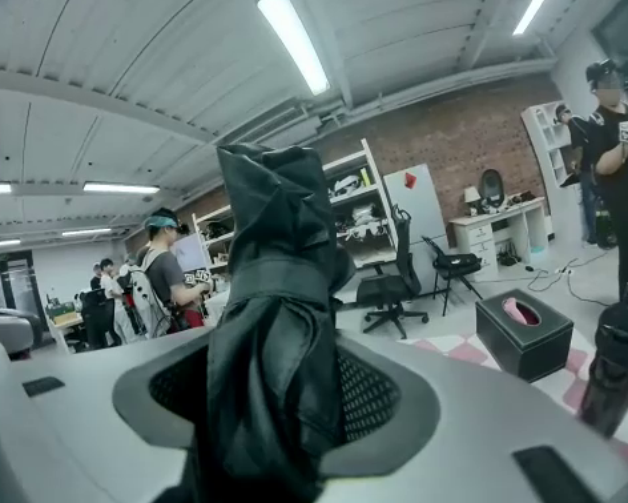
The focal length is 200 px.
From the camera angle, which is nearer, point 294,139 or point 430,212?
point 430,212

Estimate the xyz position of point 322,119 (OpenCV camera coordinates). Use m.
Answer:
(0.176, -1.836, 2.490)

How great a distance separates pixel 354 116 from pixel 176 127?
238.9cm

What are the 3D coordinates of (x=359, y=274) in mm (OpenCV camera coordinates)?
(714, 363, 3159)

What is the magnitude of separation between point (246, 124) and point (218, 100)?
24.64 inches

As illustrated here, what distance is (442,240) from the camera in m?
2.219

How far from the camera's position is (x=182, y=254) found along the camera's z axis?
12.291 ft

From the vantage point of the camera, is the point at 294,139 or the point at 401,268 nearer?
the point at 401,268

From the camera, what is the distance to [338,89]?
2.228 metres

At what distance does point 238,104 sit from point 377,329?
9.934 feet

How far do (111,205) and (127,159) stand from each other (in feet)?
6.861

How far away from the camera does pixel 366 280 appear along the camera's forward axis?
5.821ft

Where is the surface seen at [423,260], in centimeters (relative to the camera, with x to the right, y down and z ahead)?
(130.1, 11.7, 231.7)

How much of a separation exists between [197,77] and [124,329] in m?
3.613

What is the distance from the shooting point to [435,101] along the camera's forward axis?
236.4cm

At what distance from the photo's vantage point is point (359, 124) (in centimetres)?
276.1

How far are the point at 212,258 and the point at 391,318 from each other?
10.285 ft

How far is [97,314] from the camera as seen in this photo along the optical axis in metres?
1.438

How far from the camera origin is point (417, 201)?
2.210 m

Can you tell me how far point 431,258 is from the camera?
2290 mm

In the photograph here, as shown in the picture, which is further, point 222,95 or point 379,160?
point 379,160
